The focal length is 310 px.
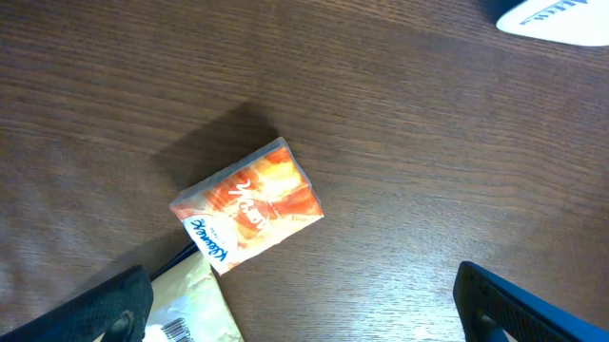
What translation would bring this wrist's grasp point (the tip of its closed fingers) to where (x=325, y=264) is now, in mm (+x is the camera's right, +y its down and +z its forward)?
(16, 33, 125)

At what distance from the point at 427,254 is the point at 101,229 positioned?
8.87 inches

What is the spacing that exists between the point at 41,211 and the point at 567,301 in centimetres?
39.5

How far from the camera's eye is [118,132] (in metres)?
0.186

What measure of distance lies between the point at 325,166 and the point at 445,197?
0.296 feet

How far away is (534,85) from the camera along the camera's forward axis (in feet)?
0.684

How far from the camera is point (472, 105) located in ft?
0.678

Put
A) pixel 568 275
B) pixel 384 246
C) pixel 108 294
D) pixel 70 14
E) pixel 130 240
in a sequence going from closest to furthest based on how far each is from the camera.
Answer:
pixel 108 294
pixel 70 14
pixel 130 240
pixel 384 246
pixel 568 275

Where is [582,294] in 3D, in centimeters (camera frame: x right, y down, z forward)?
(22.9, 10.1, 25.2)

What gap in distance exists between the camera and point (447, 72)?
0.200 meters

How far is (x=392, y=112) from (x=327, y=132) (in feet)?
0.146

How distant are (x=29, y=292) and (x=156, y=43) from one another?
183mm

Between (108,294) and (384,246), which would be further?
(384,246)

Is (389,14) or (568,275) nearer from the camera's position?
(389,14)

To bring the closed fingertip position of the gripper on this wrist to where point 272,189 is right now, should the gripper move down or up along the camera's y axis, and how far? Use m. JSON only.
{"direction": "up", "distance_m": 0.024}

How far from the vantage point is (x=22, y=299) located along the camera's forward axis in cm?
20.2

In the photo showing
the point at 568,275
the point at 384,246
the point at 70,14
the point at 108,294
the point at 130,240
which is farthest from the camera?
the point at 568,275

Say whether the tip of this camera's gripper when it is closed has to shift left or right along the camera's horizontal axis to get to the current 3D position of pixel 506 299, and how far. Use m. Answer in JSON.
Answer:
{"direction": "right", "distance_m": 0.049}

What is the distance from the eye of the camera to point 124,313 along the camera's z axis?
81mm

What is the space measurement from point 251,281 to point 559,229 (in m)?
0.238

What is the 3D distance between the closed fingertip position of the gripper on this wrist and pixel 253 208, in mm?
84

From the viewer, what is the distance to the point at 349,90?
196 millimetres

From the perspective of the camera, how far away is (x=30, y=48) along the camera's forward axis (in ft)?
0.562

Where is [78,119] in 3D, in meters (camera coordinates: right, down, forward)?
(-0.135, -0.031, 0.182)

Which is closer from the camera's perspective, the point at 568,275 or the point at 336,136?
the point at 336,136

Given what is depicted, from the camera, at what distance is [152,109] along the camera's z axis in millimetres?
185

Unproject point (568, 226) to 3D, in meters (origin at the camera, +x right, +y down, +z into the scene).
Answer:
(0.204, 0.043, 0.236)
